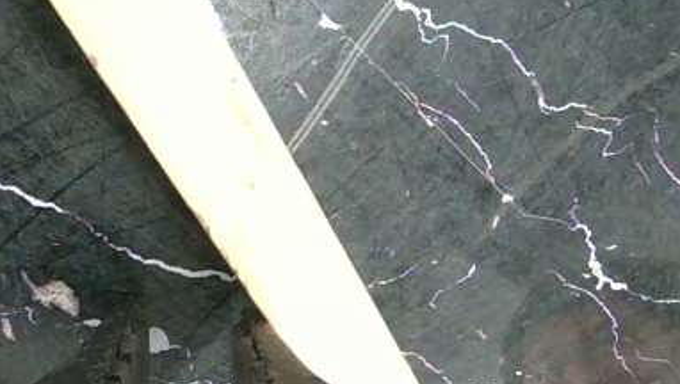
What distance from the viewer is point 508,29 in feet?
0.51

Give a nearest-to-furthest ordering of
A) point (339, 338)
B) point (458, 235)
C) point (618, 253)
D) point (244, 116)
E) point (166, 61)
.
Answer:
point (166, 61) < point (244, 116) < point (339, 338) < point (458, 235) < point (618, 253)

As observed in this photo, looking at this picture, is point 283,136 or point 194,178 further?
point 283,136

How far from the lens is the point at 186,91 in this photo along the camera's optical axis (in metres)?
0.11

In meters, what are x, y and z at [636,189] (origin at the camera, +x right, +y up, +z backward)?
(0.065, 0.000, -0.188)

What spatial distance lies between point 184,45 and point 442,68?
0.194ft

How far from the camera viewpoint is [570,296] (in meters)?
0.19

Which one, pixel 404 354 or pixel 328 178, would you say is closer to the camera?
pixel 328 178

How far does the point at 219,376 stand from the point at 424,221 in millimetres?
53

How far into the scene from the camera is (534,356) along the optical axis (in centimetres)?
19.8

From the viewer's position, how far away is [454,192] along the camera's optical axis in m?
0.17

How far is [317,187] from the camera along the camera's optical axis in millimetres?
150

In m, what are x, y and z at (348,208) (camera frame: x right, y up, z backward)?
(0.001, -0.003, -0.155)

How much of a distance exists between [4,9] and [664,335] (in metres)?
0.18

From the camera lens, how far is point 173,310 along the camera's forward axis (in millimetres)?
147

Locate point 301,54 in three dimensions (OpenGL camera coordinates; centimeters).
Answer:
(-0.7, 2.4, -13.8)

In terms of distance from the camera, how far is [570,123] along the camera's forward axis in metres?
0.17

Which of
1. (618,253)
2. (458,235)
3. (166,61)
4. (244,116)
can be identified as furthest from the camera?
(618,253)

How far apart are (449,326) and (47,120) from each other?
0.10 metres

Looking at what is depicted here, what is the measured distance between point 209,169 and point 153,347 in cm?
4.8

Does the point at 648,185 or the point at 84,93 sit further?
the point at 648,185

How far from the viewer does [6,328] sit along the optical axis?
133mm
